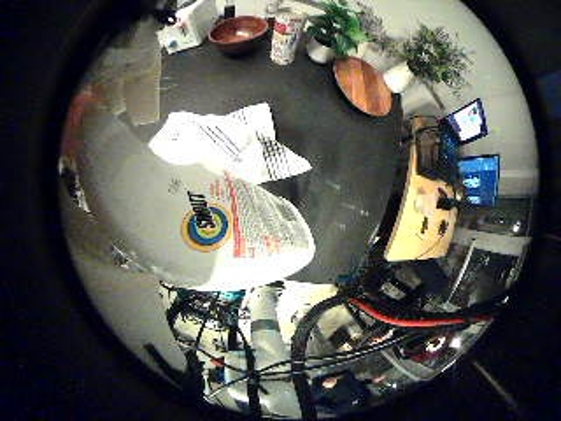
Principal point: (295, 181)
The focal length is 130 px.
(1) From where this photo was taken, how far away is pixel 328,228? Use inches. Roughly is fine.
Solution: 14 inches.
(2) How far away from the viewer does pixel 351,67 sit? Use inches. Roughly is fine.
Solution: 14 inches.
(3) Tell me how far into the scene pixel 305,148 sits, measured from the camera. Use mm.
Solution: 350 millimeters.
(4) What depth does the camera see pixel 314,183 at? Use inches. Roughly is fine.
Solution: 14 inches.
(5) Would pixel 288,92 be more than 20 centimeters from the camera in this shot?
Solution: Yes.
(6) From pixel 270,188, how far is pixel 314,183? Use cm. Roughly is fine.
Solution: 12 centimeters.
